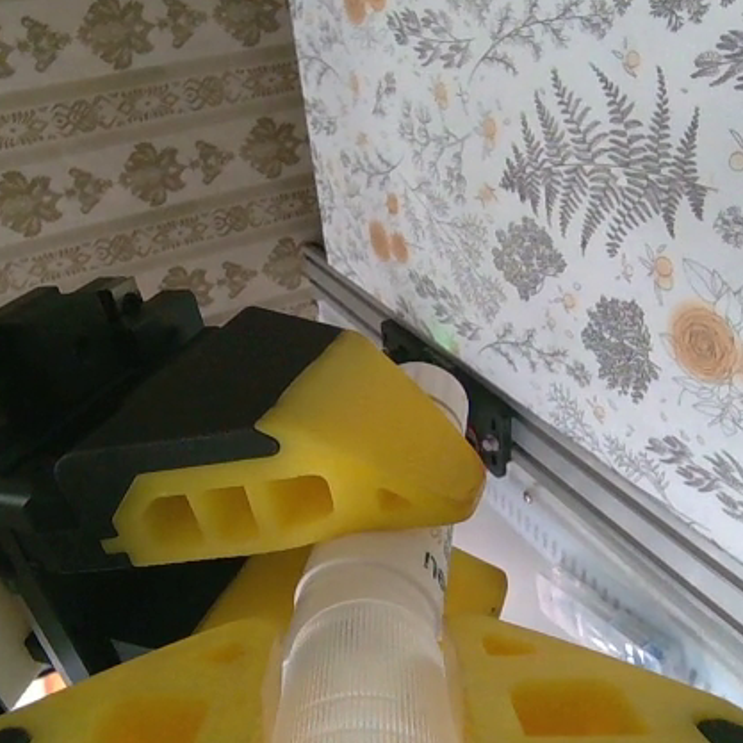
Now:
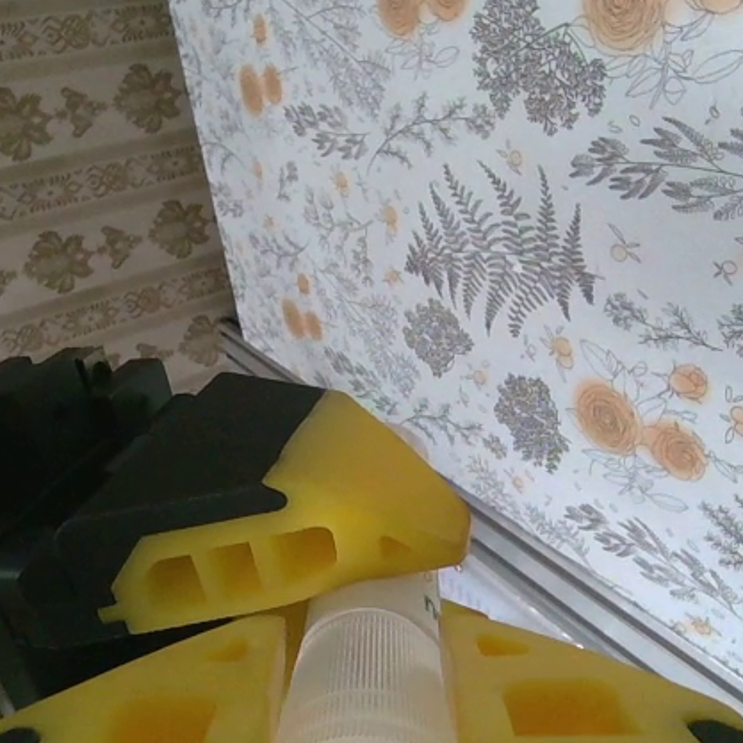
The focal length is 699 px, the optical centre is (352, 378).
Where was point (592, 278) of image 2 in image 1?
[704, 191]
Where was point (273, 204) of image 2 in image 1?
[368, 119]
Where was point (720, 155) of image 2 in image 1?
out of view
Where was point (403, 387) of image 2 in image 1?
[487, 311]
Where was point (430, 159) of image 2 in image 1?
[538, 64]
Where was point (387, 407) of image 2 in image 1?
[469, 332]
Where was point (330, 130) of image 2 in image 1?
[433, 37]
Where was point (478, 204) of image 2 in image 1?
[586, 111]
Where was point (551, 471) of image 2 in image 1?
[636, 400]
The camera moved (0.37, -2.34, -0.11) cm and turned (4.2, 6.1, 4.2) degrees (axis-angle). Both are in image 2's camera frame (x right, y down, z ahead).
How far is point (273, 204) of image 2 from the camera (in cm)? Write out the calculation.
Match in image 1: (368, 119)
Lens distortion: small
Corrected for the turn = (368, 119) rotated by (-4.2, -6.1, -4.2) degrees = (277, 177)
Disparity in y = 177 - 204 = -27 px
Pixels from centre = 177 - 378 = -201 px
Depth = (focal length * move down - pixels from centre * move ahead) / disparity = (699 * (-2.34) - (-201) * (-0.11)) / (-27) = (-1635.66 - 22.11) / (-27) = -1657.77 / (-27) = 61.4 cm
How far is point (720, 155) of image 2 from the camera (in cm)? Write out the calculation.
Match in image 1: out of view, so can't triangulate
Depth ≈ 25.9 cm
